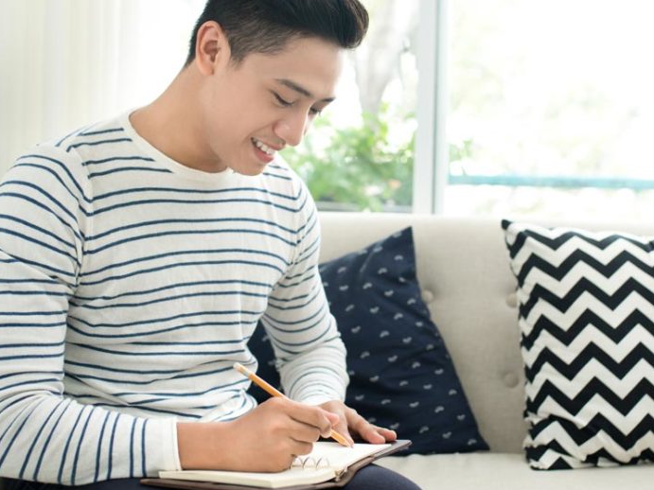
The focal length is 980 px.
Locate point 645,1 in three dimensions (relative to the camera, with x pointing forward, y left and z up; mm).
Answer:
(2348, -777, 594)

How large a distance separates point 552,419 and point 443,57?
1097 mm

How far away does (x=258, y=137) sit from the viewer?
4.11 ft

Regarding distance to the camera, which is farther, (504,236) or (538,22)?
(538,22)

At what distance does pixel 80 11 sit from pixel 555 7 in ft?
3.77

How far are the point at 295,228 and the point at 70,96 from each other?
1112mm

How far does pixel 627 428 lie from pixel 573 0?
3.89 feet

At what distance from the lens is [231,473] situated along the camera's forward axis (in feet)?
3.49

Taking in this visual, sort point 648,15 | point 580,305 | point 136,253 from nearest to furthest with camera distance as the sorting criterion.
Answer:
point 136,253 < point 580,305 < point 648,15

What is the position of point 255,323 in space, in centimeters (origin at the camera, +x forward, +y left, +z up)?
(139, 10, -11)

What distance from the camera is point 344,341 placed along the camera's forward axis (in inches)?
70.7

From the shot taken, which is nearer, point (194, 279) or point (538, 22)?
point (194, 279)

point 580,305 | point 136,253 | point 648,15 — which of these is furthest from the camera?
point 648,15

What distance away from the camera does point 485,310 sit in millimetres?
1878

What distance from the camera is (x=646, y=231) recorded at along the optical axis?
1925 mm

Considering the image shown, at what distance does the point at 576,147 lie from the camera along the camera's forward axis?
95.1 inches

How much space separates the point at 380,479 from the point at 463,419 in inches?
24.7

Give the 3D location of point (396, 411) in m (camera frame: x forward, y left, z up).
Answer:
(1.74, -0.12, -0.30)

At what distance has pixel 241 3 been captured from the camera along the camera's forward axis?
1.22 m

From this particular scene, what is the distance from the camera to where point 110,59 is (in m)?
2.33

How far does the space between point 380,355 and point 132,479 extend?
29.1 inches

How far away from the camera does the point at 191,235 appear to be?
1.29 metres

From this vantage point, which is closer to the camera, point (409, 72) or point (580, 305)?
point (580, 305)
